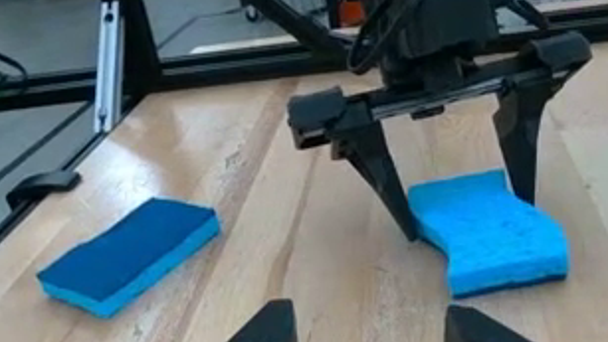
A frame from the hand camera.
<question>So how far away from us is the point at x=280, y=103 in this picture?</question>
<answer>66.0 centimeters.</answer>
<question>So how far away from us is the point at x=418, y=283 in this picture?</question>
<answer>35.4 centimeters.</answer>
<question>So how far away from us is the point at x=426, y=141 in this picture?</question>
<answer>51.9 centimeters.</answer>
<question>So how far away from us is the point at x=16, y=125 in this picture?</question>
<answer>331.2 centimeters.</answer>
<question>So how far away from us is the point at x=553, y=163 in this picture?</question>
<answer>45.2 centimeters.</answer>
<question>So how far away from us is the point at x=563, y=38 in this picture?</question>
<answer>37.6 centimeters.</answer>
